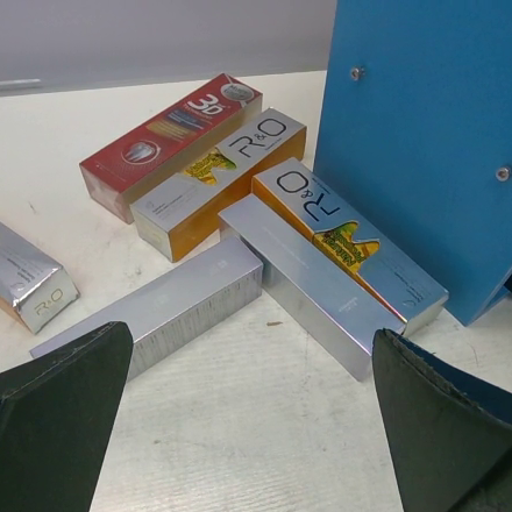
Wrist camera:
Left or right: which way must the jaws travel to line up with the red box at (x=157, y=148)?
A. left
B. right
A.
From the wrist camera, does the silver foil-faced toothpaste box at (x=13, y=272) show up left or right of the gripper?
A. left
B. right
A.
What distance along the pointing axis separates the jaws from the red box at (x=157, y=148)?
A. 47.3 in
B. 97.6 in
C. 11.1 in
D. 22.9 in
C.
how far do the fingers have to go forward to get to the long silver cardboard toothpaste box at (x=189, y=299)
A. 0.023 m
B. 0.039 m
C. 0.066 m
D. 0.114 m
D.
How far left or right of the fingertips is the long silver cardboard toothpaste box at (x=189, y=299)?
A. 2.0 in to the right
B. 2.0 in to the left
B.
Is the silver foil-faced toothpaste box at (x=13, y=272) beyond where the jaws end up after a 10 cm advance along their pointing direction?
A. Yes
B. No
A.
